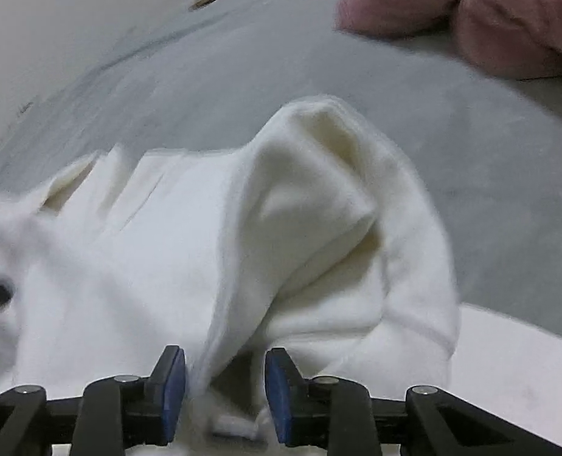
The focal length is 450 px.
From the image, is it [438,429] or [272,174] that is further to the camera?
[272,174]

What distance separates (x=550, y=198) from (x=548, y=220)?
0.068 ft

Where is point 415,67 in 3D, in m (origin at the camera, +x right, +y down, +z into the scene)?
(0.135, -0.158, 0.414)

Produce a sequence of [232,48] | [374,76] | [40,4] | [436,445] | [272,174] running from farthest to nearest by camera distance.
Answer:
1. [40,4]
2. [232,48]
3. [374,76]
4. [272,174]
5. [436,445]

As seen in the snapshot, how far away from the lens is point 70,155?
1.589 feet

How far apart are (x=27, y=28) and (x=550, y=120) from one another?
145.6 centimetres

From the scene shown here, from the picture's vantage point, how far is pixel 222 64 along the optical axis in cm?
55.1

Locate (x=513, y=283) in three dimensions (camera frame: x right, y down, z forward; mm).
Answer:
(123, 27, 214)

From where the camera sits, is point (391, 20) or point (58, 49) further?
point (58, 49)

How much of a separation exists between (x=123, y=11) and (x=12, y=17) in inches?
18.66

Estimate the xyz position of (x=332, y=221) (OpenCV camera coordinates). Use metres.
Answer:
(0.018, -0.002, 0.160)

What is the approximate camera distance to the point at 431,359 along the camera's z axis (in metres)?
0.148

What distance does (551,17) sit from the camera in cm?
27.3

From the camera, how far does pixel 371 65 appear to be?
443mm

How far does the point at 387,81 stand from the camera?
407 millimetres

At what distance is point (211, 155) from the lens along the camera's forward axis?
0.382 m

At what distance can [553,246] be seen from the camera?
8.75 inches

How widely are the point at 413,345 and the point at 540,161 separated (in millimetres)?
202

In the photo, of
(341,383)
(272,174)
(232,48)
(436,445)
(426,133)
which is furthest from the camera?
(232,48)

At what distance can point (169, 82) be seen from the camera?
21.77 inches

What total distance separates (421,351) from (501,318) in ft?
0.256

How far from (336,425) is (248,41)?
600mm

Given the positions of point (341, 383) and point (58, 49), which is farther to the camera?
point (58, 49)
